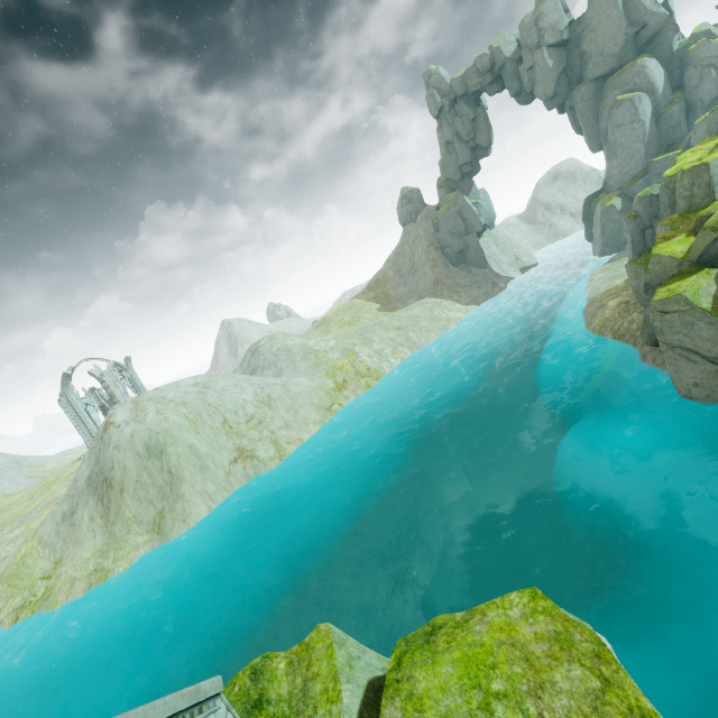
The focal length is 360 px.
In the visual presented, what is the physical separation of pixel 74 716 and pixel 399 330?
35602 mm

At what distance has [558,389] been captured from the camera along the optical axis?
24375mm

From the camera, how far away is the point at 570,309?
101ft

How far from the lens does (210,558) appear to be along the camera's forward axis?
2195cm

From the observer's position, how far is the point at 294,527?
73.4ft

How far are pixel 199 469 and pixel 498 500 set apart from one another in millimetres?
20905

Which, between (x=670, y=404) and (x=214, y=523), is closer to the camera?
(x=670, y=404)

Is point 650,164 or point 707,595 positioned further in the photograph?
point 650,164

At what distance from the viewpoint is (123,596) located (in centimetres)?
2030

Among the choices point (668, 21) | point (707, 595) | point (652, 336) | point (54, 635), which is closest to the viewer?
point (707, 595)

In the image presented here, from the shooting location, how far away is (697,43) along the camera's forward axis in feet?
113

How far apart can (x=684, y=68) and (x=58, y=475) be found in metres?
81.3

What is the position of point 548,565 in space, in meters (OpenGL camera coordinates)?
(8.55, -9.36, -16.23)

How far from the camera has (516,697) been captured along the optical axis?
3.96 metres

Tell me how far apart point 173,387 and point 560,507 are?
27.1 metres

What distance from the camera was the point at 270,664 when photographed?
5.94m

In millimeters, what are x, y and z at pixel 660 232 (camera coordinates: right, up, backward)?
(14657, 6141, -17469)

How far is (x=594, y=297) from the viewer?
28.0 meters

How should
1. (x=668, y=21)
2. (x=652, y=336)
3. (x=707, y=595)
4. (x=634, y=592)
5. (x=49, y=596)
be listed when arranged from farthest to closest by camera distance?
(x=668, y=21), (x=49, y=596), (x=652, y=336), (x=634, y=592), (x=707, y=595)

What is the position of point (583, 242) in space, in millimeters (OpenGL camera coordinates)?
(40962, 21145, -65375)

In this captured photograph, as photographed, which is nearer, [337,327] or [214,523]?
[214,523]

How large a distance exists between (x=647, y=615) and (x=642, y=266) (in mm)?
16302

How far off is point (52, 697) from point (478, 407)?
105ft
